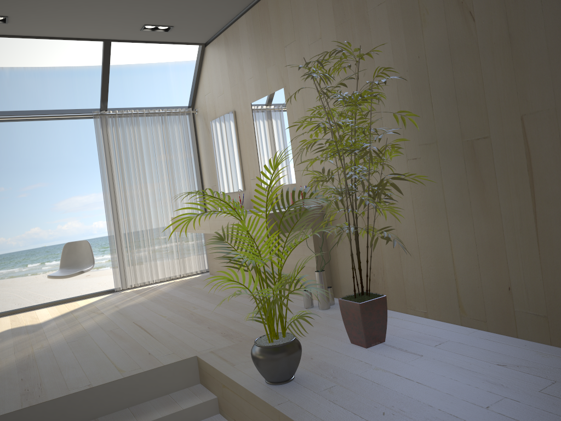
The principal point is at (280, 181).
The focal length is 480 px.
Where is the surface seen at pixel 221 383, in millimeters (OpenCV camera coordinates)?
(-325, 1117, 2674)

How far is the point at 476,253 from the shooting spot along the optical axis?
2.76 metres

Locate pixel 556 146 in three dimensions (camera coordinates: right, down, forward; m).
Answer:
(1.32, -0.17, 2.31)

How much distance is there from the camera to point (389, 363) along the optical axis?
2474 millimetres

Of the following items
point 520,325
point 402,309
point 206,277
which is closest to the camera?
point 520,325

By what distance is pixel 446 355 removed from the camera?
97.8 inches

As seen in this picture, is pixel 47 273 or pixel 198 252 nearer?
pixel 198 252

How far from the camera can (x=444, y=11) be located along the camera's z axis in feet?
9.12

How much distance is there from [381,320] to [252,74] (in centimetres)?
289

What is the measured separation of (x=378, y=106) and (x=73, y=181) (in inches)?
535

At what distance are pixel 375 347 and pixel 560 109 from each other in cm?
156

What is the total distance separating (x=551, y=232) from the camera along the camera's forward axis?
2.38 m

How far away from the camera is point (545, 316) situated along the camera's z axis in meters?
2.45

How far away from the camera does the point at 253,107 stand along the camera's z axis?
487 centimetres

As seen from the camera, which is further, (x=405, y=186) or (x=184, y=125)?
(x=184, y=125)

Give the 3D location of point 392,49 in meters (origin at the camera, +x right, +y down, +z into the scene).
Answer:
(0.73, -0.86, 3.16)

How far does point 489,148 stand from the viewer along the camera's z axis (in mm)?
2624

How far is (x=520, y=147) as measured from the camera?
8.10 feet

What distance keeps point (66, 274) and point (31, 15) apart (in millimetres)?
2458

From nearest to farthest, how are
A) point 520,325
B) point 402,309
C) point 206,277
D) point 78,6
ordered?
point 520,325 < point 402,309 < point 78,6 < point 206,277

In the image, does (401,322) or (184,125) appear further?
(184,125)

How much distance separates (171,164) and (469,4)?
4.17 m

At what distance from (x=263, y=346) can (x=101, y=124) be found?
410 centimetres
